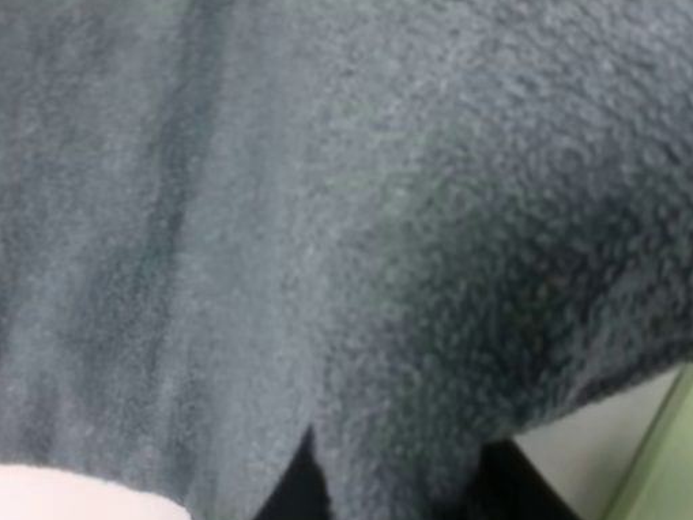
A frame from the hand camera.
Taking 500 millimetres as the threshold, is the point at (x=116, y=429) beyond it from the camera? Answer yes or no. No.
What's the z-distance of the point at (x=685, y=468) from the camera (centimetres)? 28.2 centimetres.
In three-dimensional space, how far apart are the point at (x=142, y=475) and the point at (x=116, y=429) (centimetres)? 1.4 centimetres.
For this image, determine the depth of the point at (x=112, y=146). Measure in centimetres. 20.3 centimetres.
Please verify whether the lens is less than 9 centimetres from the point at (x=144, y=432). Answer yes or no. No.
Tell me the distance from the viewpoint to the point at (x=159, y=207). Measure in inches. 8.1 inches.
